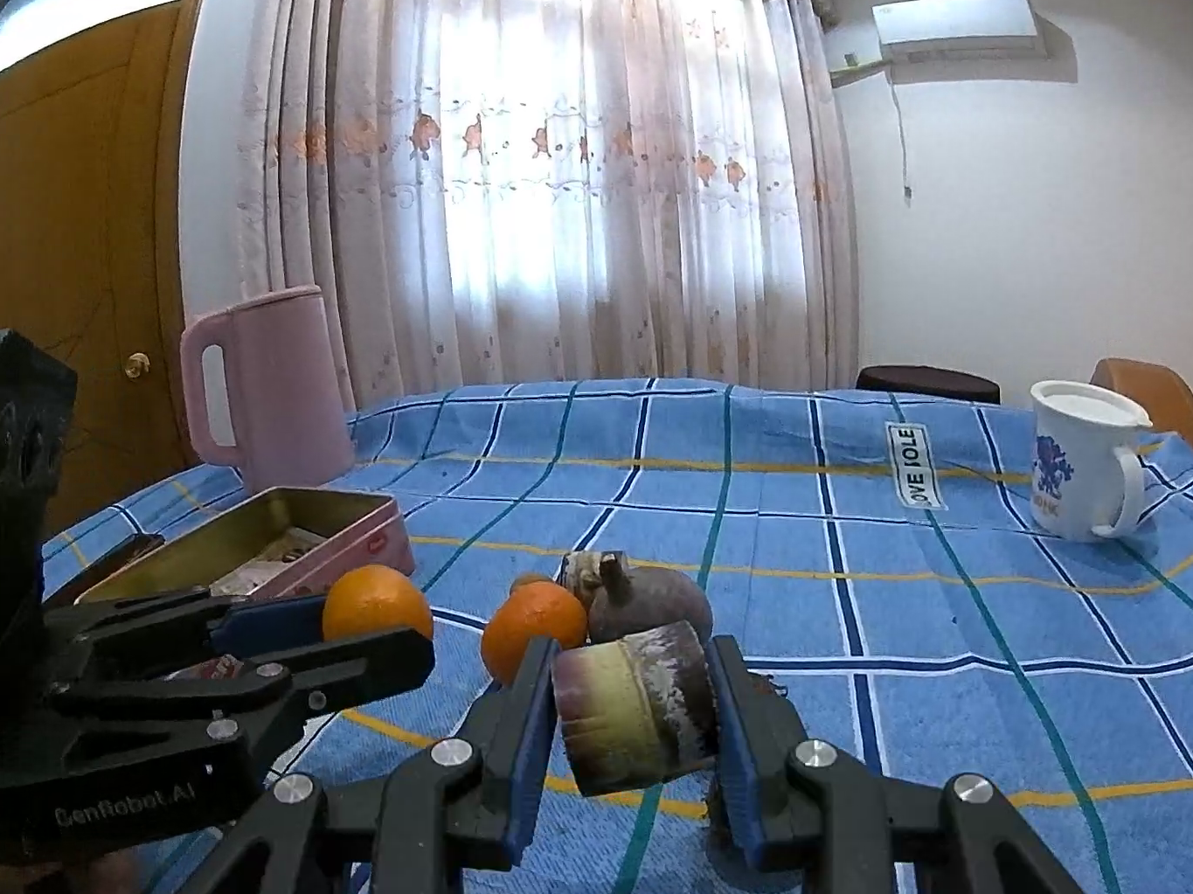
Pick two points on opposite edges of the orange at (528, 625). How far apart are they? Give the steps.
Physical size: about 4.4 cm
Opposite edges: (481, 651), (577, 600)
Size in pixels = sqrt((577 - 481)^2 + (651 - 600)^2) = 109 px
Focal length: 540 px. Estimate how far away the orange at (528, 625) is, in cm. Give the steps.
Distance = focal length * physical size / size in pixels = 540 * 4.4 / 109 = 21.8 cm
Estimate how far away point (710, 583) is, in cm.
28.3
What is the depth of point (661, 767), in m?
0.095
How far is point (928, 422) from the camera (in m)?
0.395
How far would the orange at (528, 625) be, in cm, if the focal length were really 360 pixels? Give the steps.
Distance = focal length * physical size / size in pixels = 360 * 4.4 / 109 = 14.5 cm
